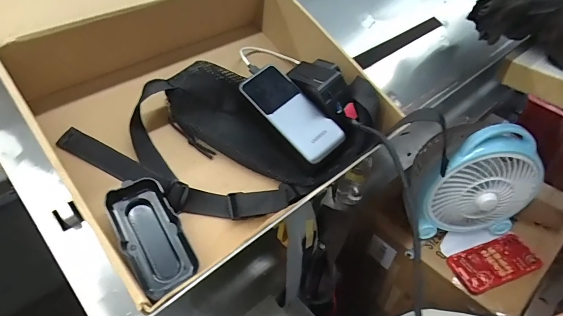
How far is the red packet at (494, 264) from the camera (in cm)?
63.3
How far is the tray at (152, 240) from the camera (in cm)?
32.0
